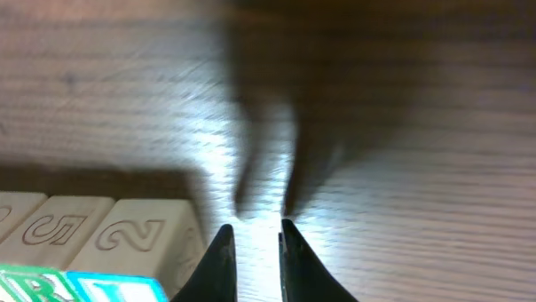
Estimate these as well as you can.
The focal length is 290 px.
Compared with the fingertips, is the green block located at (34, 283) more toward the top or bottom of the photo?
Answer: The green block located at (34, 283) is nearer the bottom of the photo than the fingertips.
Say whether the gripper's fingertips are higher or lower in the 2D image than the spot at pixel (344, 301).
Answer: In the 2D image, the gripper's fingertips appear higher than the spot at pixel (344, 301).
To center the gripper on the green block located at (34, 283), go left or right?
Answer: I'm going with left.
